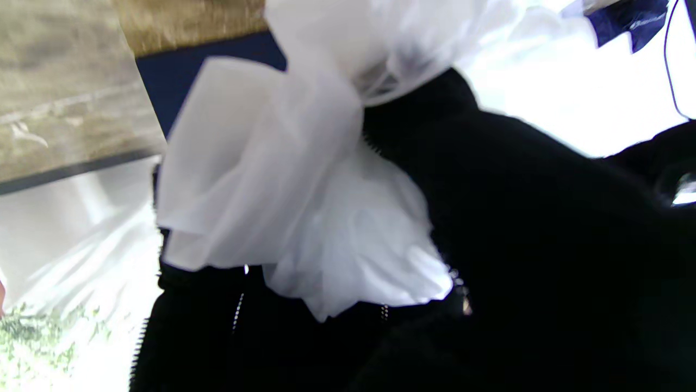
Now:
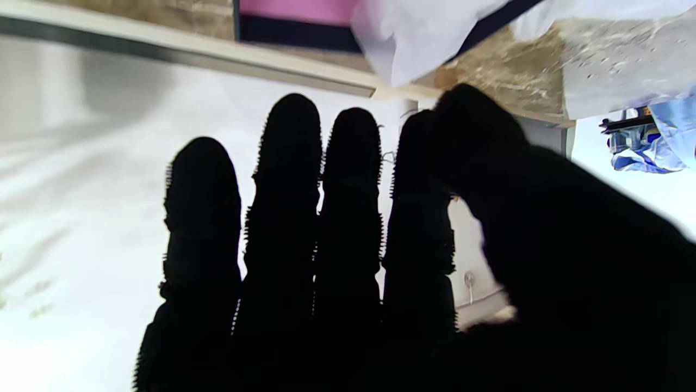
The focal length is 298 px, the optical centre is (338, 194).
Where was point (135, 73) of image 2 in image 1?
[133, 171]
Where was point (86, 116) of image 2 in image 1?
[115, 210]
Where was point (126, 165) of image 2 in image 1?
[149, 230]
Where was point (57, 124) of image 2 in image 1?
[101, 221]
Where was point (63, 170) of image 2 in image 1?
[115, 247]
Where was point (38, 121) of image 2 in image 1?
[90, 224]
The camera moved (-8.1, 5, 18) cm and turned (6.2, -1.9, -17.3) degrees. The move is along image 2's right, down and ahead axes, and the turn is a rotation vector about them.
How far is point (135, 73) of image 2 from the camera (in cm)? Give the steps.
Match in image 1: (133, 171)
Lens distortion: small
Corrected for the turn = (133, 171) rotated by (-6.2, 1.9, 17.3) degrees = (160, 147)
Shift in y = 147 − 73 = 74 px
Pixels from centre = 147 − 194 = -47 px
Depth = (focal length × move down − pixels from centre × move ahead) ÷ shift = (298 × 5 − (-47) × 18) ÷ 74 = (1490 − (-846)) ÷ 74 = 2336 ÷ 74 = 31.6 cm
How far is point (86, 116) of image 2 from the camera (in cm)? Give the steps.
Match in image 1: (115, 210)
Lens distortion: small
Corrected for the turn = (115, 210) rotated by (-6.2, 1.9, 17.3) degrees = (130, 177)
Shift in y = 177 − 116 = 61 px
Pixels from centre = 177 − 194 = -17 px
Depth = (focal length × move down − pixels from centre × move ahead) ÷ shift = (298 × 5 − (-17) × 18) ÷ 61 = (1490 − (-306)) ÷ 61 = 1796 ÷ 61 = 29.4 cm
